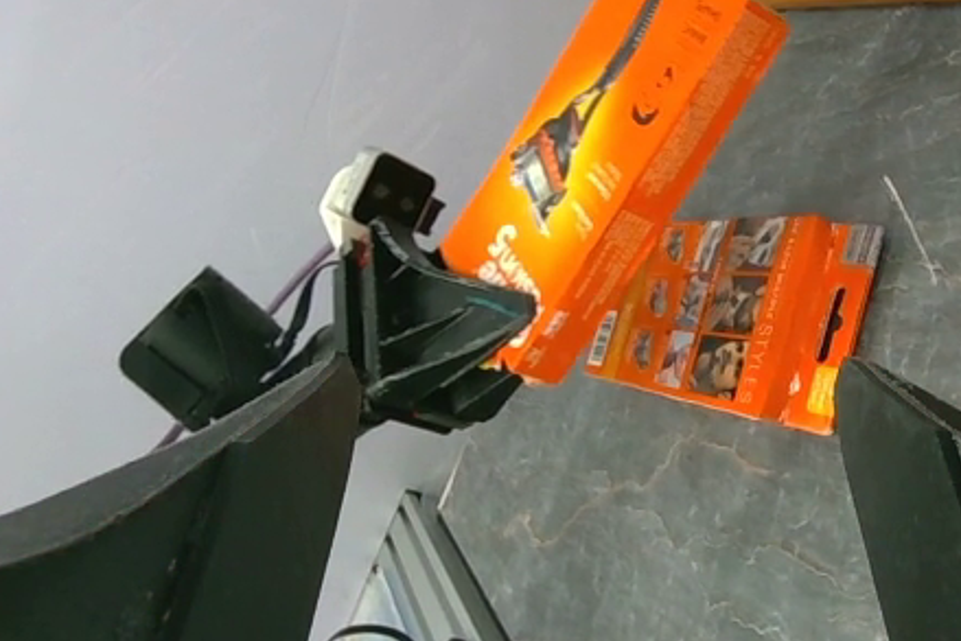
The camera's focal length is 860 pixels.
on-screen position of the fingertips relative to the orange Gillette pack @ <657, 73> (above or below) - Below
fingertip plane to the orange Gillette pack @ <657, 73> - 7.5 inches
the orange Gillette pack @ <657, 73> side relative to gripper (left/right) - Right
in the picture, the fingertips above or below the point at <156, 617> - Above
